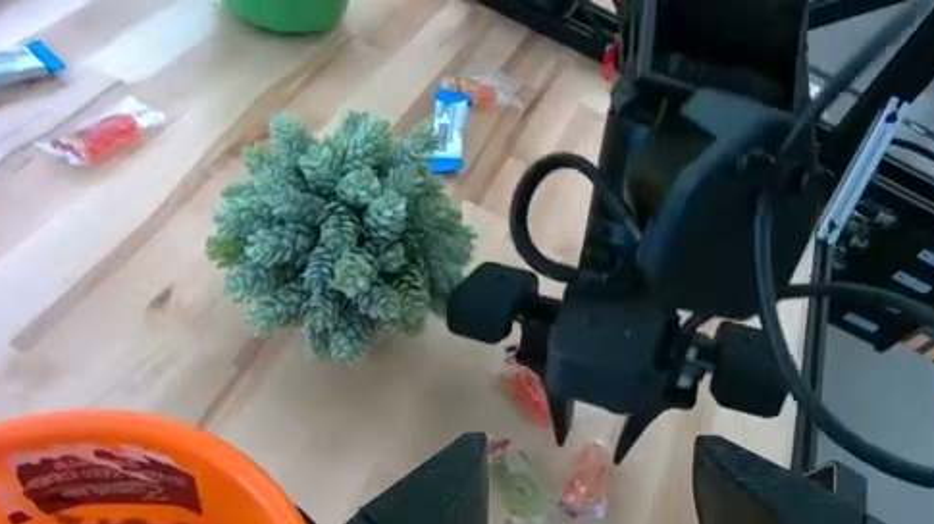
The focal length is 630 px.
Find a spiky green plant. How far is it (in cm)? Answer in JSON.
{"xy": [341, 241], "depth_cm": 30.9}
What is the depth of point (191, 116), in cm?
48.0
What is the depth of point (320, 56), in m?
0.557
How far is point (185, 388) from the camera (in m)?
0.373
